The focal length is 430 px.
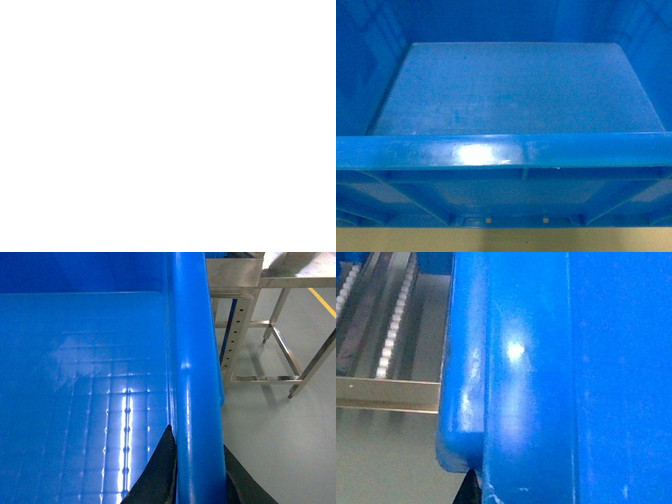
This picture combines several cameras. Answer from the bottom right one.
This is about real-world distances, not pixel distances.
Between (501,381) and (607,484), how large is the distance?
166mm

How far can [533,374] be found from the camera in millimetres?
71

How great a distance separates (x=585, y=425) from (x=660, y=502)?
0.180ft

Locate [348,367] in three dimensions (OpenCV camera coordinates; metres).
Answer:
(-0.350, -0.024, 0.944)

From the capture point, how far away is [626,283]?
0.875 feet

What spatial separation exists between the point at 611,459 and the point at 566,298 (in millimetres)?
167

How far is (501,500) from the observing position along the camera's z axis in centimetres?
6.7

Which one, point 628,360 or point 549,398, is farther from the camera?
point 628,360

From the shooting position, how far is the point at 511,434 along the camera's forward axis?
69 millimetres

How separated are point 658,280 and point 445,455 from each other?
23.2 cm

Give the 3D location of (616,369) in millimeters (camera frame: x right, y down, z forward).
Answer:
(63, -5, 249)

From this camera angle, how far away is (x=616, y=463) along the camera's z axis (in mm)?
227

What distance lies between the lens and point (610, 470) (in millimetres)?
223

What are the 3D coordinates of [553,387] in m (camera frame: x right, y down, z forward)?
(0.008, 0.002, 0.071)

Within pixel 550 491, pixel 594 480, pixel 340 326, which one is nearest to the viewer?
pixel 550 491

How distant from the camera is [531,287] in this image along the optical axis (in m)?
0.075

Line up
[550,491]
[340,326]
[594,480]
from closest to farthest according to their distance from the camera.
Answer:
1. [550,491]
2. [594,480]
3. [340,326]

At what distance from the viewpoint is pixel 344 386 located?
2.959 feet

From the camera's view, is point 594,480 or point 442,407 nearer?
point 442,407

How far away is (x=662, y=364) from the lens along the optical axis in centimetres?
25.6

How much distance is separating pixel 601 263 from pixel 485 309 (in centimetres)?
20.3

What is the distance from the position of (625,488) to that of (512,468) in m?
0.173

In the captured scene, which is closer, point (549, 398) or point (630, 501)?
point (549, 398)
